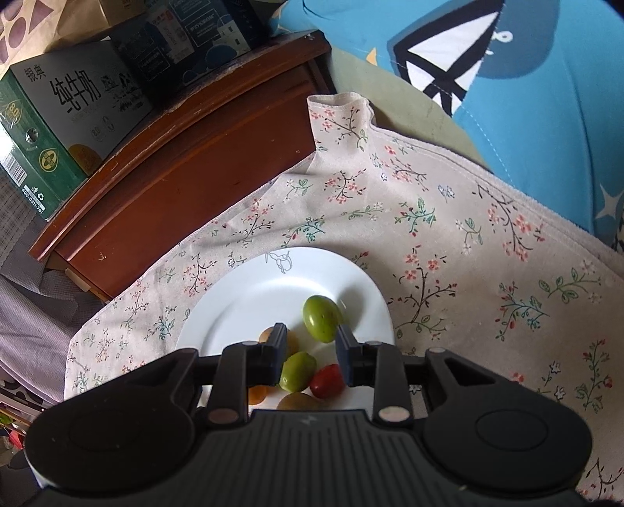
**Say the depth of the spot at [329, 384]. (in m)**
~0.179 m

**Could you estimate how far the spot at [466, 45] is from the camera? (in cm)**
~9.5 cm

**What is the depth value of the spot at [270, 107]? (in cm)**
~30.1 cm

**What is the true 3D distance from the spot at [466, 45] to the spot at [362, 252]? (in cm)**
~19.1 cm

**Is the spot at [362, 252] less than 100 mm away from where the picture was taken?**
No

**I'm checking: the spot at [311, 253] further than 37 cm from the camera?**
No

